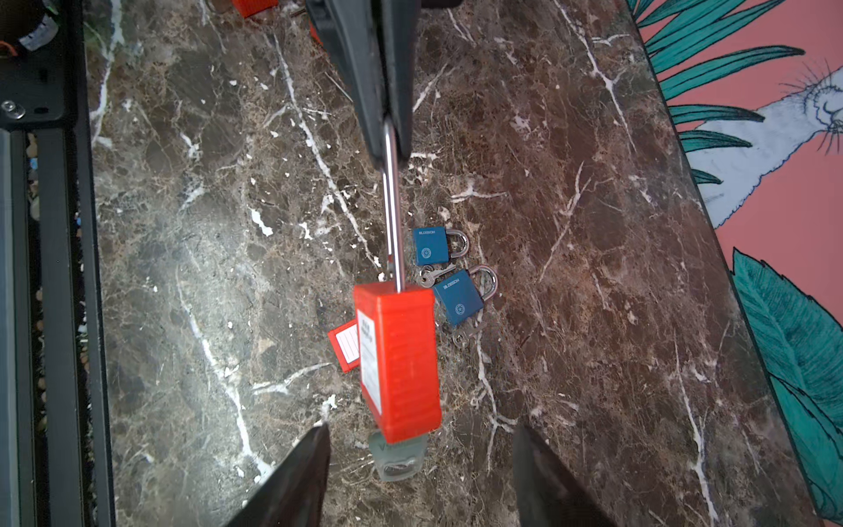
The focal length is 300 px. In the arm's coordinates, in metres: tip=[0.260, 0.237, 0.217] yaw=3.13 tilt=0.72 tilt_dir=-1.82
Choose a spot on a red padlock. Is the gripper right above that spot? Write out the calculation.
Red padlock: at (396, 360)
Going straight down, the gripper lands at: (413, 438)
Gap right in the image ≈ -0.007 m
Gap up in the image ≈ 0.023 m
Image right, in the arm's axes = (cos(yaw), sin(yaw)) = (cos(3.13), sin(3.13)) = (-1.000, 0.012)
Image up, in the arm's axes = (-sin(yaw), cos(yaw)) = (-0.012, -1.000)
Move = gap right · image right + gap up · image up = -0.007 · (-1.000, 0.012) + 0.023 · (-0.012, -1.000) = (0.007, -0.023) m
Goal = tip + move = (0.260, 0.237) + (0.007, -0.023) = (0.267, 0.214) m
Length of the move = √(0.007² + (-0.023)²) = 0.024 m
Lined up (within 0.02 m)? 0.024 ≥ 0.02, so no
